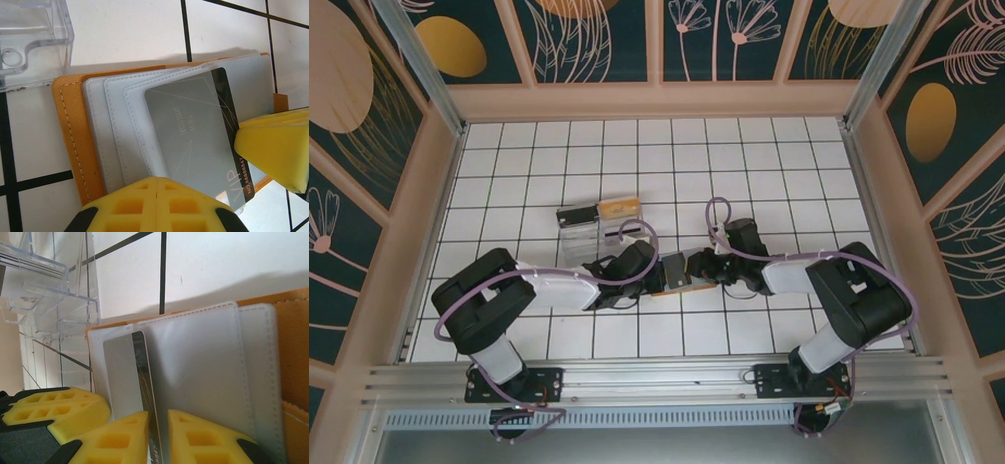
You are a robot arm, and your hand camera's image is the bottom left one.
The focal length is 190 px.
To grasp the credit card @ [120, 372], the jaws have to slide left.
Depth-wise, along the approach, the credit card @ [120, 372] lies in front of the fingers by 3.0 centimeters.
